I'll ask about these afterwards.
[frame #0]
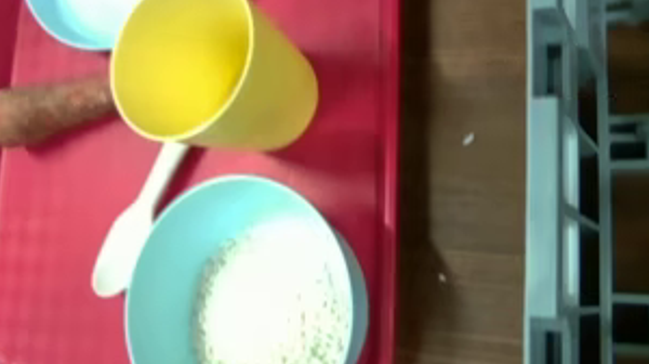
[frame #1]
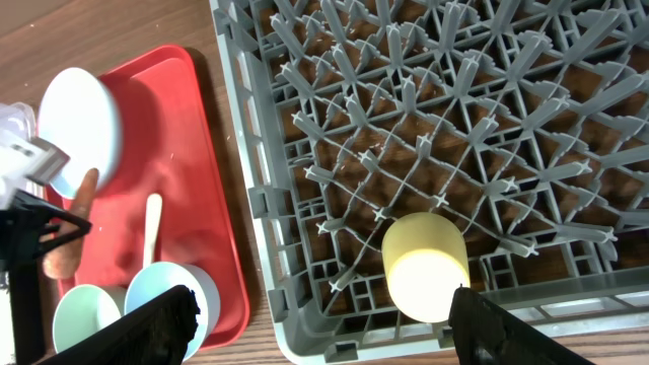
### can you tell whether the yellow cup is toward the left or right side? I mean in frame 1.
Right.

